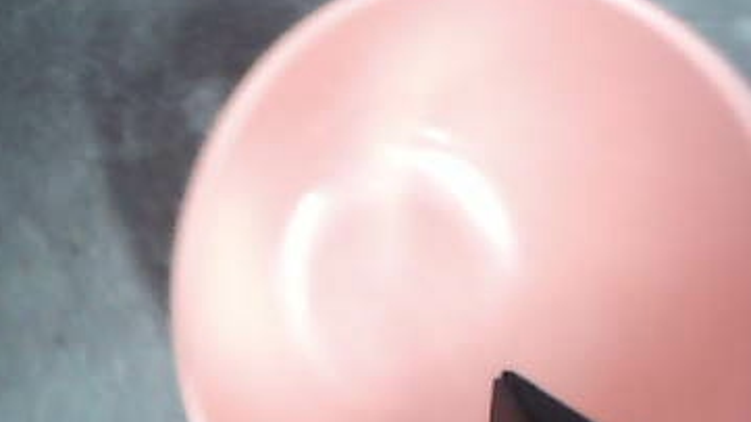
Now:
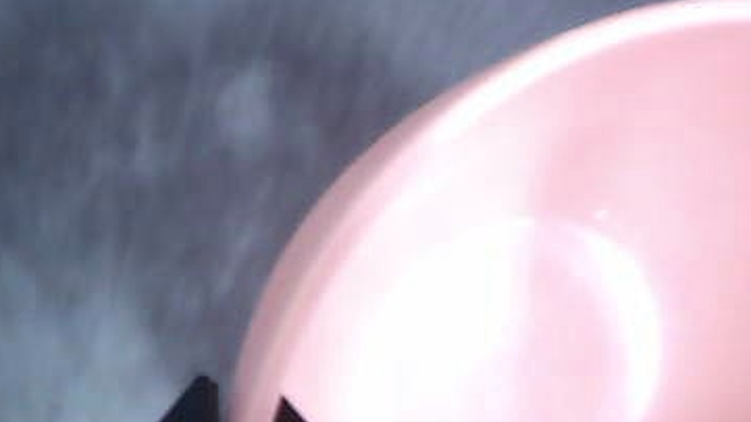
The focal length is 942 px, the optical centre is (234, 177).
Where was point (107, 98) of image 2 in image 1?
[99, 105]
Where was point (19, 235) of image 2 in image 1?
[32, 208]
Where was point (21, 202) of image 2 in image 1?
[34, 183]
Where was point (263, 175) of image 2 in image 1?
hidden
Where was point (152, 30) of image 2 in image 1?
[133, 55]
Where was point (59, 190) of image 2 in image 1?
[62, 173]
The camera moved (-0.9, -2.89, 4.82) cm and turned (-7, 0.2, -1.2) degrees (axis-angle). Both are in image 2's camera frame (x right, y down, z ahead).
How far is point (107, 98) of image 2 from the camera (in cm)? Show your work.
Match in image 1: (99, 105)
Lens distortion: small
Corrected for the turn = (99, 105) rotated by (7, -0.2, 1.2) degrees = (96, -15)
Parallax in y = -15 - 98 = -113 px
Pixels from centre = -15 - 177 = -192 px
Depth = (focal length · move down - pixels from centre · move ahead) / parallax = (942 · (-2.89) - (-192) · 4.82) / (-113) = (-2722.38 - (-925.44)) / (-113) = -1796.94 / (-113) = 15.9 cm
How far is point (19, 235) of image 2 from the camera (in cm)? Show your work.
Match in image 1: (32, 208)
Lens distortion: small
Corrected for the turn = (32, 208) rotated by (7, -0.2, 1.2) degrees = (28, 88)
Parallax in y = 88 - 235 = -147 px
Pixels from centre = 88 - 177 = -89 px
Depth = (focal length · move down - pixels from centre · move ahead) / parallax = (942 · (-2.89) - (-89) · 4.82) / (-147) = (-2722.38 - (-428.98)) / (-147) = -2293.4 / (-147) = 15.6 cm
